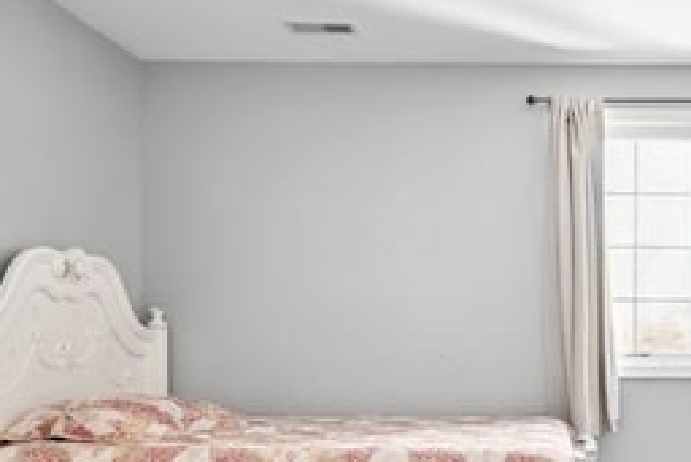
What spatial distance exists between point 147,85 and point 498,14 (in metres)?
1.77

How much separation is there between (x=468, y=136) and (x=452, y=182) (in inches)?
8.8

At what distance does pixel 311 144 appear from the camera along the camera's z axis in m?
4.57

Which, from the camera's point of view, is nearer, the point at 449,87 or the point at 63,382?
the point at 63,382

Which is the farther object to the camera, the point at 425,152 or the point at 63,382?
the point at 425,152

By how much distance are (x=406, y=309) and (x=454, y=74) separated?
1.10 metres

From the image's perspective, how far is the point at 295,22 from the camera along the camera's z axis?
4.07 meters

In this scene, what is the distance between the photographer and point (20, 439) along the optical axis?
3267mm

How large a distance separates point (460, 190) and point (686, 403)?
1443 millimetres

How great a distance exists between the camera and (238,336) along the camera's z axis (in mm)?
4529

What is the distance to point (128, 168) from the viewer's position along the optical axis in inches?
180

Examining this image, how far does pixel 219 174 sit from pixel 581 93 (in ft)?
5.58

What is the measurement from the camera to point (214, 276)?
4583 mm

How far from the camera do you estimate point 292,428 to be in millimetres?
3777

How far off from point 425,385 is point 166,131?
1.66 meters

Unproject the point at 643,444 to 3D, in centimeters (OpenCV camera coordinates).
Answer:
(136, 97, 411)

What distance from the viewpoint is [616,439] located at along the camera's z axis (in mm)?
4136

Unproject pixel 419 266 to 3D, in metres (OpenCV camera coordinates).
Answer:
(0.35, 0.16, 4.40)

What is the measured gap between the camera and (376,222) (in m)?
4.47

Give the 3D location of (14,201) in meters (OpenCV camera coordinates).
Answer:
(-1.12, -0.08, 3.67)

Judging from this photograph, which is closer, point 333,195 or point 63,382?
point 63,382
